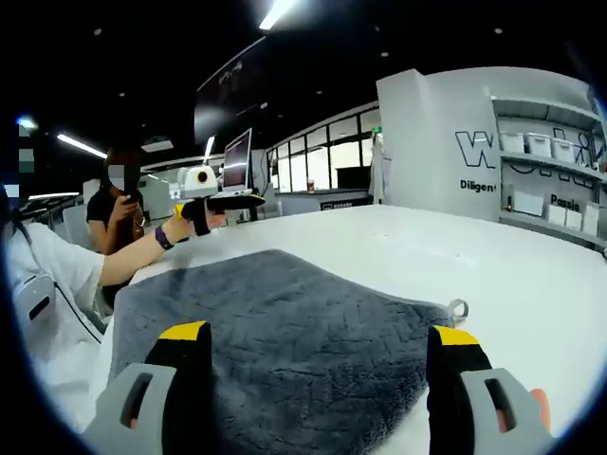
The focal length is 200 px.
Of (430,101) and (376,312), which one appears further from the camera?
(430,101)

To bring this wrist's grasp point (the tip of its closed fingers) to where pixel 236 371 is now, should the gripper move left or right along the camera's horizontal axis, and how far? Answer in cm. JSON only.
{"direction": "left", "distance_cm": 7.0}

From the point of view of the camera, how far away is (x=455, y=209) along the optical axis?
2084mm

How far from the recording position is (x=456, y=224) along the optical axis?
2.025 ft

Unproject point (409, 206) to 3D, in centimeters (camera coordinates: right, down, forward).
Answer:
(129.2, -42.9, 253.3)

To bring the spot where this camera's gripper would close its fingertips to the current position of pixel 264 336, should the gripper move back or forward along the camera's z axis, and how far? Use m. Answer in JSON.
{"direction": "forward", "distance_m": 0.032}

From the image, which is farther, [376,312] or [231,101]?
[231,101]

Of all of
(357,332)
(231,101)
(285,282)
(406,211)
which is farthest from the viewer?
(406,211)

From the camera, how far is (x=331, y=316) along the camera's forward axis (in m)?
0.188

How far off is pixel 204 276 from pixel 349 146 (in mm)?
4310

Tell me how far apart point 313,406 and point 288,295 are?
15.0 cm

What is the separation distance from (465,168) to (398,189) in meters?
1.008

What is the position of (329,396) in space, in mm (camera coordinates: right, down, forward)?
(9, 101, 97)

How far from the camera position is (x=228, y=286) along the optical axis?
256 millimetres

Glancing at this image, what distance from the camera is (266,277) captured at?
0.286m

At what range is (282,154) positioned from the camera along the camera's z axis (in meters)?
5.851

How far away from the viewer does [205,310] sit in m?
0.194

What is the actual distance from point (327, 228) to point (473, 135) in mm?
2458

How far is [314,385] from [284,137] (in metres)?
6.221

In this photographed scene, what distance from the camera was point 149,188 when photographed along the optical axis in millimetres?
4078

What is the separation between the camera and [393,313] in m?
0.179

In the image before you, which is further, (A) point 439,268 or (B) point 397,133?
(B) point 397,133

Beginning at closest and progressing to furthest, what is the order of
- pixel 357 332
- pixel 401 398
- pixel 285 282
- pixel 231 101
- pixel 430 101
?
pixel 401 398 < pixel 357 332 < pixel 285 282 < pixel 231 101 < pixel 430 101

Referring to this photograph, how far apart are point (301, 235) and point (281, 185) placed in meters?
5.686

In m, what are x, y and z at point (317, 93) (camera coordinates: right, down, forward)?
(0.033, -2.644, 2.994)

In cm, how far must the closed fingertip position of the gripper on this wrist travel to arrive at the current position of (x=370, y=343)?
4.9

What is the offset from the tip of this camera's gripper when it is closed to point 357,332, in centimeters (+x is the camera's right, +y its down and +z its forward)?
(2.5, 2.9, 3.3)
